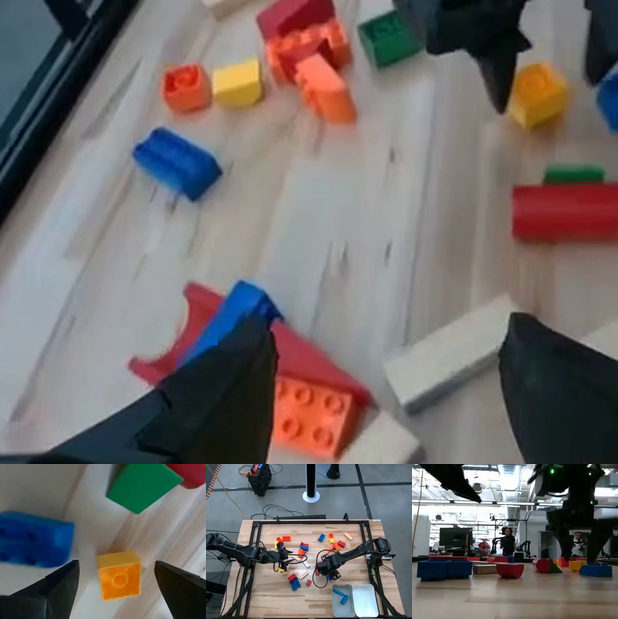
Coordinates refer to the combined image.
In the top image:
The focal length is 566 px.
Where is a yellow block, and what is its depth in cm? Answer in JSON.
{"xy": [535, 91], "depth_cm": 35.6}
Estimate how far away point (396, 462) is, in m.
0.257
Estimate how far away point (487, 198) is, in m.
0.344
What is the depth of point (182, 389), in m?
0.073
